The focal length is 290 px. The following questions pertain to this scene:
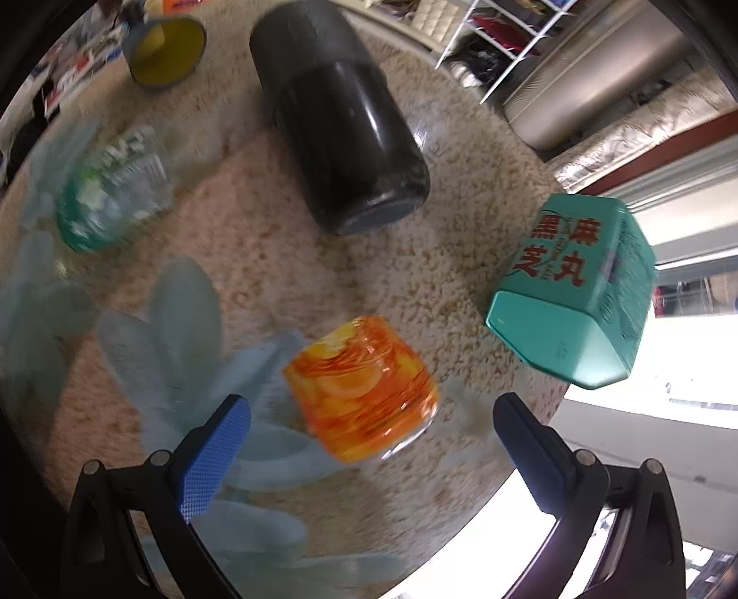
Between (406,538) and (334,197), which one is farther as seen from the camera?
(406,538)

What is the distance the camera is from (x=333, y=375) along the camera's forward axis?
11.8cm

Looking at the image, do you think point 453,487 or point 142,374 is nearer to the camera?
point 142,374

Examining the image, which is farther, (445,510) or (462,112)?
(462,112)

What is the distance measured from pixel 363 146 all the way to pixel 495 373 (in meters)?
0.174

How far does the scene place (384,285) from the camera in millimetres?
186

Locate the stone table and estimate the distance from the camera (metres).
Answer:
[286,275], 0.175 metres

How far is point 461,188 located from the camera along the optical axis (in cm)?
20.5

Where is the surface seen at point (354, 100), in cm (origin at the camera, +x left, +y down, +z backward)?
(0.8, -10.0, -12.1)

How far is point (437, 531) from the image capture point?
175 millimetres

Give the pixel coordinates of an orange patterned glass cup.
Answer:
(364, 391)

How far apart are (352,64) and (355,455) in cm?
19.5

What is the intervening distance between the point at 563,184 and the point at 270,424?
145.1 cm

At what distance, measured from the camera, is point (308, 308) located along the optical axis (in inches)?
6.92

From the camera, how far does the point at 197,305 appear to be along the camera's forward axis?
16.3 centimetres

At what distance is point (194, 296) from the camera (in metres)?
0.163

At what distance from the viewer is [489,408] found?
0.191 meters

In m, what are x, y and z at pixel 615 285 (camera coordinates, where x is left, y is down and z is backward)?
(-0.127, -0.009, -0.109)

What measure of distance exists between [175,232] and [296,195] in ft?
0.291
